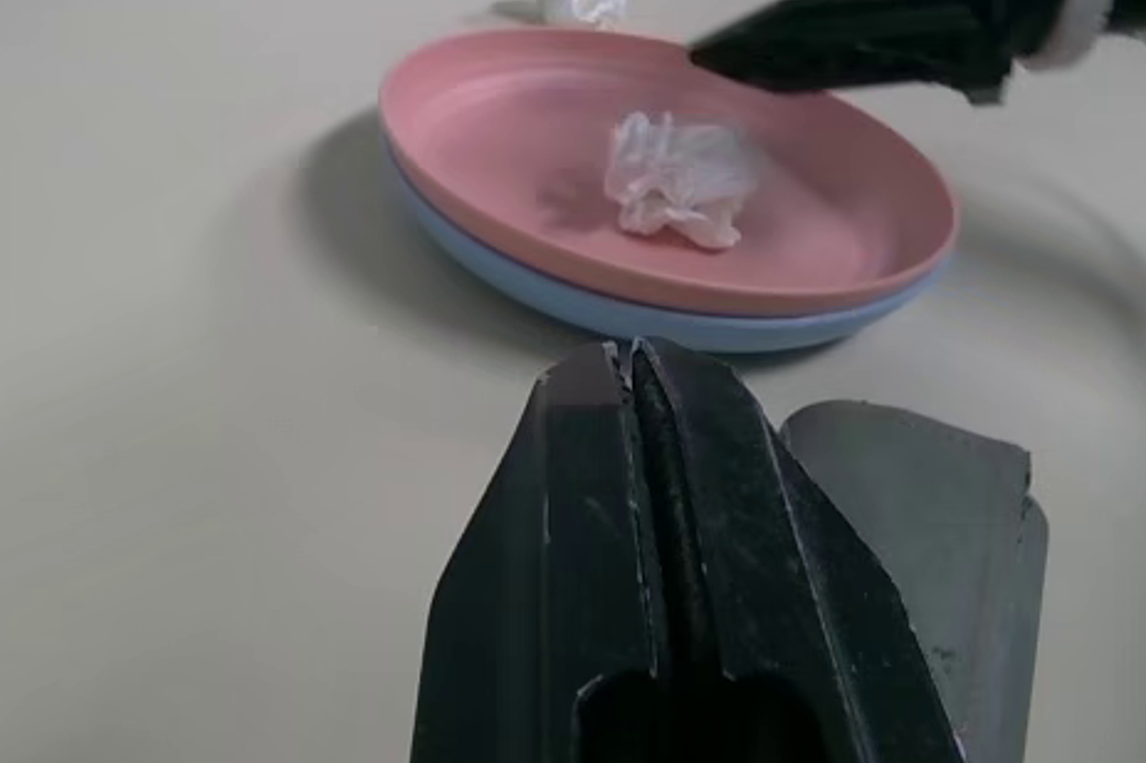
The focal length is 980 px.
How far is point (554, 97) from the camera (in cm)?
38.0
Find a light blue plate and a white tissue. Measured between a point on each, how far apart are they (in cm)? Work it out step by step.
Light blue plate: pixel (611, 317), depth ≈ 25.9 cm
White tissue: pixel (675, 176), depth ≈ 30.9 cm
Gap in the image plane ≈ 4.9 cm
Depth gap = 30.9 - 25.9 = 5.0 cm
Straight-line distance = √(gap in the image plane² + depth gap²) = √(4.9² + 5.0²) = 7.0 cm
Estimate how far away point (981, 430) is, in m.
0.268
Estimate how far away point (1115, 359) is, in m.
0.307
